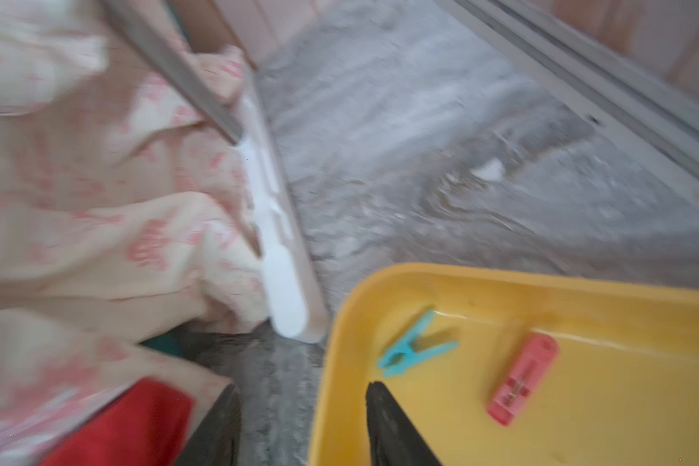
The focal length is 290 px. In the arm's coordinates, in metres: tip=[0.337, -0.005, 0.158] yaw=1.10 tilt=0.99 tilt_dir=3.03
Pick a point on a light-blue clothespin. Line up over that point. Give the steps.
Light-blue clothespin: at (407, 350)
Going straight down, the gripper lands at: (401, 389)
Gap right in the picture ≈ 0.009 m
Gap up in the picture ≈ 0.025 m
Picture right, in the arm's axes = (cos(yaw), sin(yaw)) = (cos(1.10), sin(1.10)) = (0.454, 0.891)
Picture up, in the arm's axes = (-sin(yaw), cos(yaw)) = (-0.891, 0.454)
Move = gap right × picture right + gap up × picture up = 0.009 × (0.454, 0.891) + 0.025 × (-0.891, 0.454) = (-0.018, 0.019) m
Goal = tip + move = (0.337, -0.005) + (-0.018, 0.019) = (0.319, 0.014) m
Length of the move = √((-0.018)² + 0.019²) = 0.026 m
Lined up to begin with (within 0.02 m)? 0.026 ≥ 0.02, so no
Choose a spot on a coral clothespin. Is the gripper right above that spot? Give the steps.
Coral clothespin: at (521, 380)
Going straight down, the gripper lands at: (401, 389)
Gap right in the picture ≈ 0.076 m
Gap up in the picture ≈ 0.007 m
Picture right, in the arm's axes = (cos(yaw), sin(yaw)) = (cos(1.10), sin(1.10)) = (0.454, 0.891)
Picture up, in the arm's axes = (-sin(yaw), cos(yaw)) = (-0.891, 0.454)
Move = gap right × picture right + gap up × picture up = 0.076 × (0.454, 0.891) + 0.007 × (-0.891, 0.454) = (0.028, 0.071) m
Goal = tip + move = (0.337, -0.005) + (0.028, 0.071) = (0.365, 0.066) m
Length of the move = √(0.028² + 0.071²) = 0.076 m
Lined up (within 0.02 m)? 0.076 ≥ 0.02, so no
